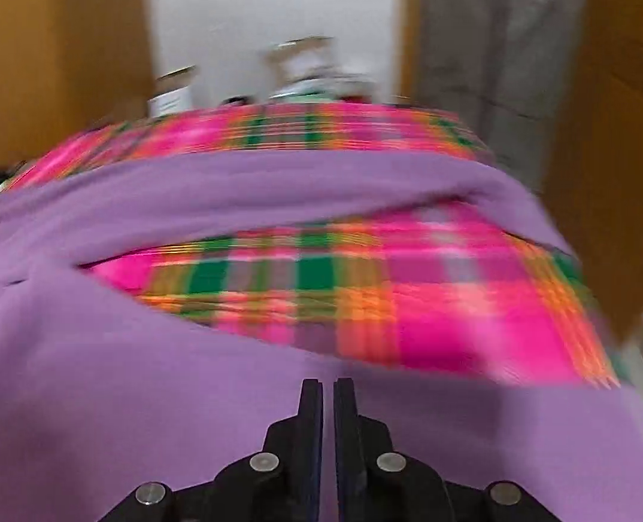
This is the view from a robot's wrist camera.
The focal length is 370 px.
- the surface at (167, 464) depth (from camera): 13.5 cm
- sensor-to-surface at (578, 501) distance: 11.2 cm
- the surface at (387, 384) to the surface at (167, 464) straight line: 11.2 cm
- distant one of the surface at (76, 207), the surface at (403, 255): The surface at (76, 207)
